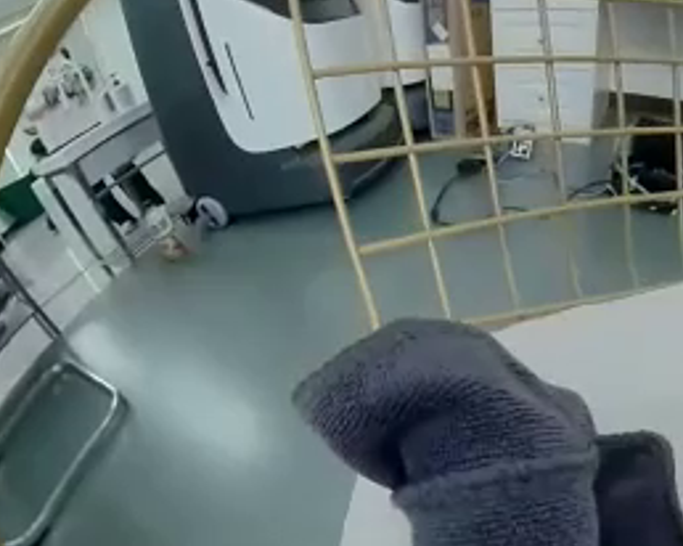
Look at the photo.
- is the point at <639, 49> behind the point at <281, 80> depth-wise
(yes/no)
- yes
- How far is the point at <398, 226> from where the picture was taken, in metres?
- Close to 1.27 m.
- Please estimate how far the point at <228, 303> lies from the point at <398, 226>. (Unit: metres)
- I get 0.55 m.
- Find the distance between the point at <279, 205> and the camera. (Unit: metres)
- Somewhere near 1.52 m.
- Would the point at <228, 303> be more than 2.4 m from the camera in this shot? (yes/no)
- no
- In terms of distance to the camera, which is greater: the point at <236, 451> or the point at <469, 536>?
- The more distant is the point at <236, 451>.
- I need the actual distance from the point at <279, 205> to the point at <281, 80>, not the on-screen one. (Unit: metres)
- Looks like 0.42 m.
